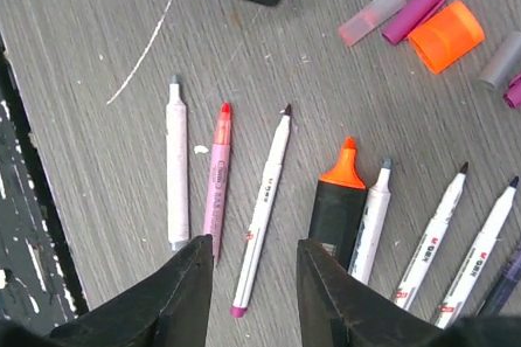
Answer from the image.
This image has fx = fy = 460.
left or right from the jaws to the pink pen at (x=221, y=148): left
the white pen at (x=272, y=169) side-to-side offset from the fingertips: 1.0 centimeters right
the white pen at (x=272, y=169) forward distance from tips along the tool axis: 10.5 centimeters
fingers to the pink pen at (x=221, y=148) forward along the tool axis: 11.8 centimeters
